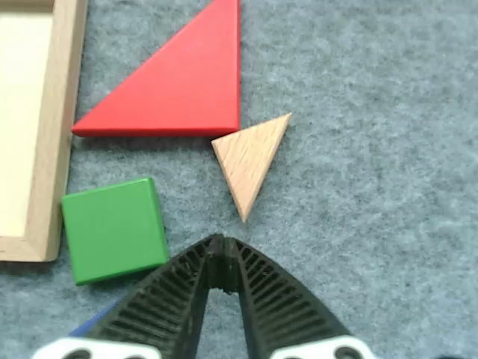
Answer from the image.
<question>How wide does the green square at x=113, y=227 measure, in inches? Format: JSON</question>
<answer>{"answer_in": 1.4}</answer>
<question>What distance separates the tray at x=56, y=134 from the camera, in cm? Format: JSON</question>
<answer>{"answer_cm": 13.4}</answer>
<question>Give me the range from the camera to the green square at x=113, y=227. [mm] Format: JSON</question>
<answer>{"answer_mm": 128}</answer>
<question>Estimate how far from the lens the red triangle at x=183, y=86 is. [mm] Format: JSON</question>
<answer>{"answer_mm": 137}</answer>
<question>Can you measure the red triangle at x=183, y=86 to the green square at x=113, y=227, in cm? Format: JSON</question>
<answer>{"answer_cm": 6.2}</answer>
